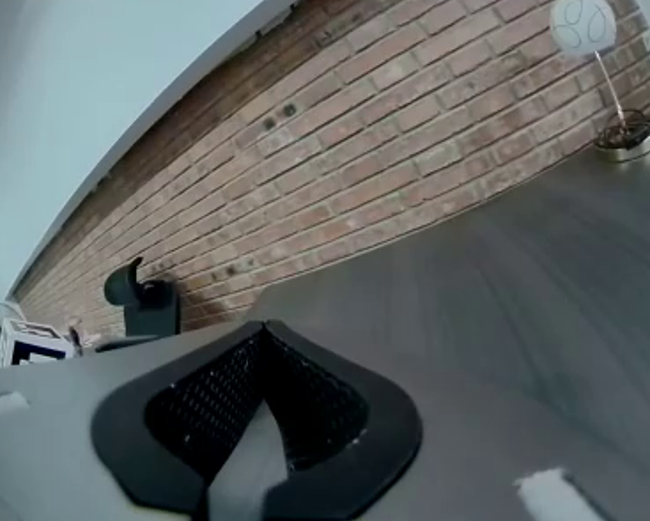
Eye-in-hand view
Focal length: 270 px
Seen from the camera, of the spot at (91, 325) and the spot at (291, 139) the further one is the spot at (91, 325).
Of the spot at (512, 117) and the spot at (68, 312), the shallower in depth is the spot at (512, 117).
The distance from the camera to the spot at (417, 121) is 58.5 centimeters.
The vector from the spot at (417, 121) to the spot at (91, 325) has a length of 218.9 centimeters.
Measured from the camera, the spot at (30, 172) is 83.3 centimeters away.
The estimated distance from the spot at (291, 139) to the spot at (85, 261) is 140.3 centimeters.
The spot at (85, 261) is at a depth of 116.7 centimeters.
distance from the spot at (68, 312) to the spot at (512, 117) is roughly 274.2 centimeters
